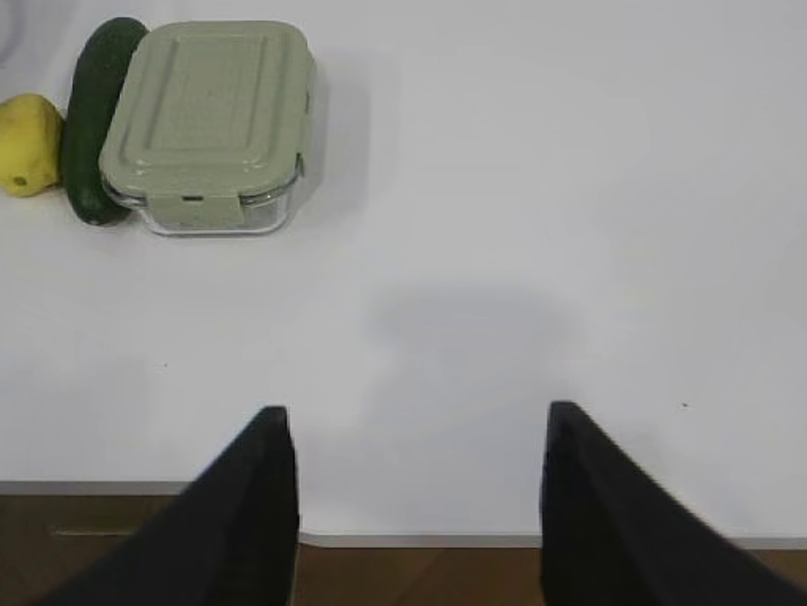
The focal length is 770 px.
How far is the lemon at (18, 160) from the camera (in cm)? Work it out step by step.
Real size ≈ 5.7 cm
Opposite edges: (18, 97), (18, 196)
Size in the image = 196 - 97 = 99 px
Distance = focal length · real size / size in the image = 770 · 5.7 / 99 = 44.3 cm
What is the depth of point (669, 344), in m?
0.388
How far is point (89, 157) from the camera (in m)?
0.434
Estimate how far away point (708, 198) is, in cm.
44.4
